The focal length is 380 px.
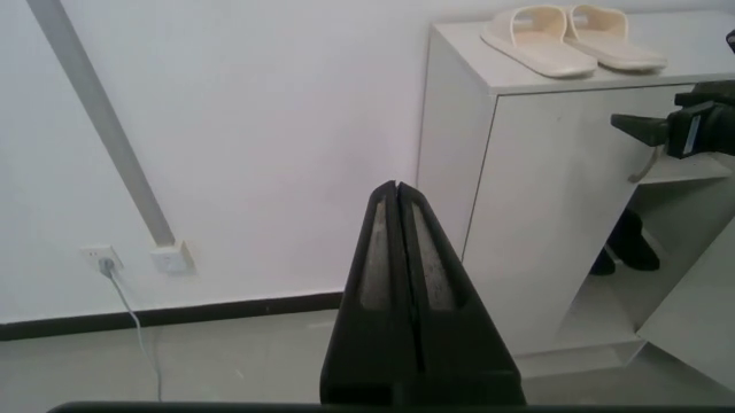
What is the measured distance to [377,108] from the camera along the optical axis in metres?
0.598

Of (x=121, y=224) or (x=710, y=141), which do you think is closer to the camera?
(x=710, y=141)

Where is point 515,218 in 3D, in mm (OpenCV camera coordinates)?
(175, 10, 444)

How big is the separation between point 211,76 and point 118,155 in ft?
0.644

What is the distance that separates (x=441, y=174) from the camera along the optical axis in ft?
1.728

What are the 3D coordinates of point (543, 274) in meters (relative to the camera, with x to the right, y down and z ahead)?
(0.255, 0.093, 0.539)

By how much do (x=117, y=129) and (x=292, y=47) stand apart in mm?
290

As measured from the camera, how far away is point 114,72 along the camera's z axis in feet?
1.689

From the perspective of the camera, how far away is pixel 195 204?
660mm

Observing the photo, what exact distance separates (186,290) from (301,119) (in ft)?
1.528

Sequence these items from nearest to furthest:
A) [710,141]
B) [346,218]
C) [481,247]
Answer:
[710,141]
[481,247]
[346,218]

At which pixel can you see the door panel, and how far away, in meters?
(551,218), 0.457 meters

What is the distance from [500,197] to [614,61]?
0.166 meters

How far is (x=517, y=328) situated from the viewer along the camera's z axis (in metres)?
0.638

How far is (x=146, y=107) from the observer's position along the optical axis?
547 millimetres

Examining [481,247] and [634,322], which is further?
[634,322]

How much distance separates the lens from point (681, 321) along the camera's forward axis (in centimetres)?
64.6

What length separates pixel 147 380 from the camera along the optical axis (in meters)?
0.775
